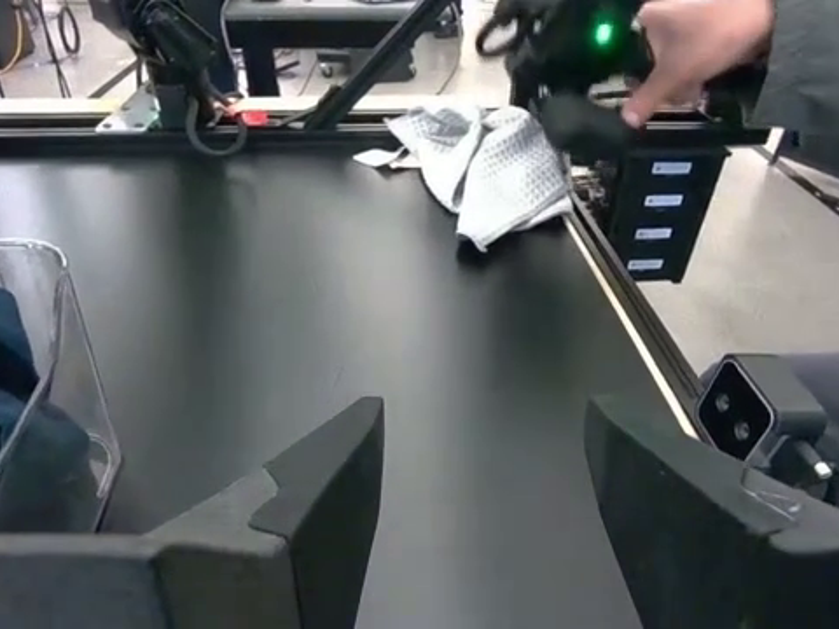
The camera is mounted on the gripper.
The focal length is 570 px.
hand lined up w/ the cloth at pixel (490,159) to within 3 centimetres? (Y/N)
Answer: N
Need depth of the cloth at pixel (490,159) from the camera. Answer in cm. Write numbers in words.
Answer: Forty-nine centimetres
